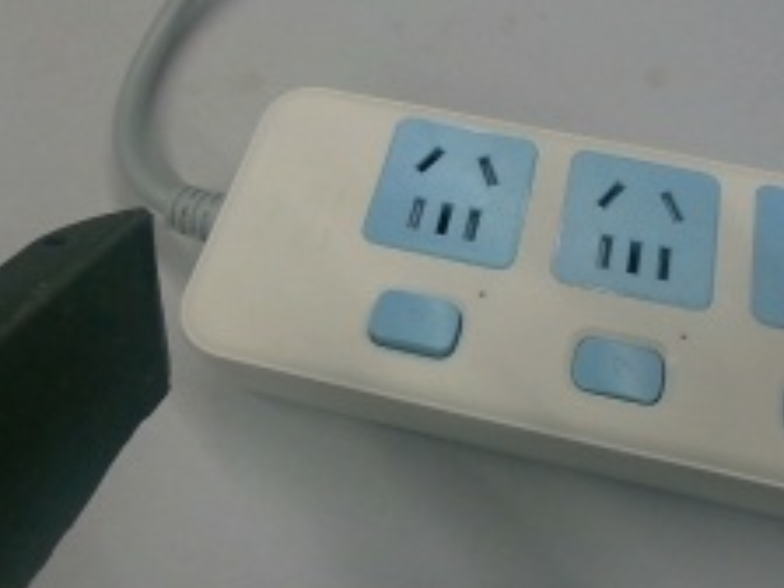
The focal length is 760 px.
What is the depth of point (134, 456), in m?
0.174
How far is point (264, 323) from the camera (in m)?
0.160
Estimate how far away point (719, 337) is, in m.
0.156
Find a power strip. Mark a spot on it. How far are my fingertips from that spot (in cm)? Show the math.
Where the fingertips would meet: pixel (520, 232), depth ≈ 11.2 cm
Power strip: pixel (589, 302), depth ≈ 16.0 cm
Forward = object depth − fingertip depth = 16.0 − 11.2 = 4.8 cm
Right of the fingertips ≈ 1.8 cm
Down from the fingertips ≈ 1.8 cm
Total distance = √(forward² + right² + down²) = √(4.8² + 1.8² + 1.8²) = 5.4 cm
